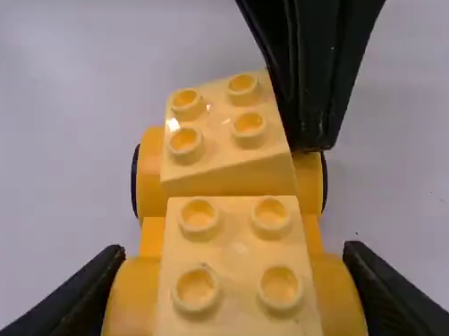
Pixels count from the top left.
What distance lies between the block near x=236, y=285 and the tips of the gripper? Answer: 1.0 in
